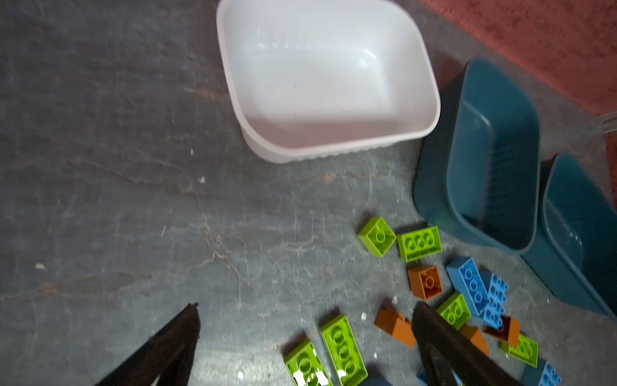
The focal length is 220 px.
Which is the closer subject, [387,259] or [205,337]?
[205,337]

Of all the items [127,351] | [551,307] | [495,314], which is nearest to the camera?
[127,351]

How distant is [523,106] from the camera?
1.120 feet

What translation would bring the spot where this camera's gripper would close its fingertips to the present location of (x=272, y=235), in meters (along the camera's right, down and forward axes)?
(-0.037, -0.006, 0.146)

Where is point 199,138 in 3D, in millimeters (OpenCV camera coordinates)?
(-113, -52, 230)

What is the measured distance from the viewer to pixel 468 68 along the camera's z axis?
29.4 cm

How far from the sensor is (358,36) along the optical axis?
29.5 cm

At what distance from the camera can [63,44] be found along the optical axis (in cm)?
20.4

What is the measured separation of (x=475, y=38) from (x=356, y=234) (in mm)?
458

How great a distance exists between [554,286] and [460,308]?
212mm

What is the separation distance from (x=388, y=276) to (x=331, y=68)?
0.268 meters

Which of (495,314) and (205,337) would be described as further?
(495,314)

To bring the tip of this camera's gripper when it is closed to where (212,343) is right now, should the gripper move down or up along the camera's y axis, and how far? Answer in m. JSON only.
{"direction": "down", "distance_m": 0.083}

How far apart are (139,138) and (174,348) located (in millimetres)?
204

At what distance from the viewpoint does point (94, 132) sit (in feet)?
0.660

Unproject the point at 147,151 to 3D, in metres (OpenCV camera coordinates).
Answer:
(-0.156, -0.037, 0.212)

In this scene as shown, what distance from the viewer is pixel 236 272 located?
222 millimetres

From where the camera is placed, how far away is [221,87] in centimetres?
24.5

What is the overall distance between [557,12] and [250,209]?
0.627 m

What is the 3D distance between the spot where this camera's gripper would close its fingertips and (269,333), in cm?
15.9

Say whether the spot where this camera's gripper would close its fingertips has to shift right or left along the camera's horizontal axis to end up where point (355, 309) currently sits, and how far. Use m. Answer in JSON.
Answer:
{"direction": "right", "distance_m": 0.059}

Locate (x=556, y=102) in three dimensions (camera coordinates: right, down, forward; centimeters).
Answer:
(57.3, -19.2, 49.6)

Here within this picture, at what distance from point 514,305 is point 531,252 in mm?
85

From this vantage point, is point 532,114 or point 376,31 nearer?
point 376,31

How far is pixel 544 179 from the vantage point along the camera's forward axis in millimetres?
322

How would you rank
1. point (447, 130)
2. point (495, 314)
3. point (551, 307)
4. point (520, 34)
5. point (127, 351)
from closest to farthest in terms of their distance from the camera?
point (127, 351)
point (447, 130)
point (495, 314)
point (551, 307)
point (520, 34)

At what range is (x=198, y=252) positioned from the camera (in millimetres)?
213
